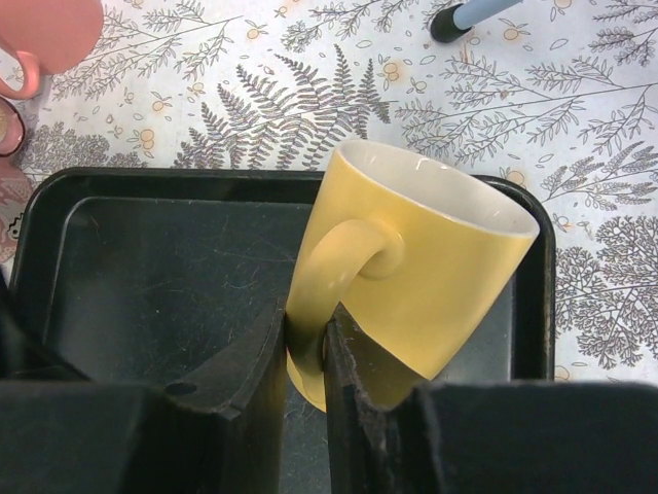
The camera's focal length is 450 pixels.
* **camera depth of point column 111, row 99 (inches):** 13
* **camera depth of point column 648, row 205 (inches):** 10
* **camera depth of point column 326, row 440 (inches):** 10
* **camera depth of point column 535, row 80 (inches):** 11
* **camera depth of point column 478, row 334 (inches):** 10
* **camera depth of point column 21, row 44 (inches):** 12
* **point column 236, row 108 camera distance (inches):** 12
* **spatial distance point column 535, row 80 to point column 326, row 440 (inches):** 10
